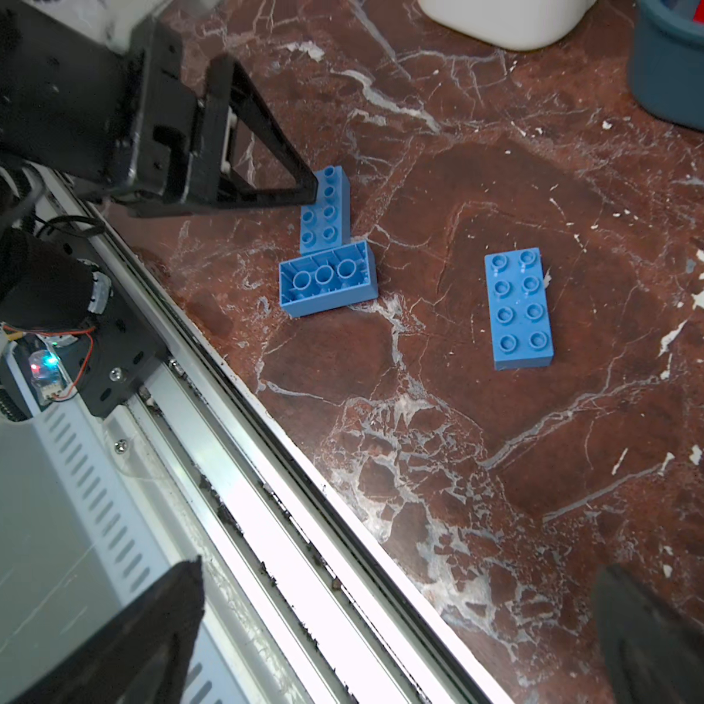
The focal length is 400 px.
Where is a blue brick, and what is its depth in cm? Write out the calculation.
Pixel: (521, 343)
Edge pixels: (512, 251), (525, 367)
Apparent span = sqrt((525 - 512)^2 + (367 - 251)^2) = 117 px
Real span ≈ 6.6 cm
Depth = focal length * real span / apparent span = 400 * 6.6 / 117 = 22.6 cm
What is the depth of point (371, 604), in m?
0.223
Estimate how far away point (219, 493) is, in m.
0.266
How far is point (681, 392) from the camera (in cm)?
21.2
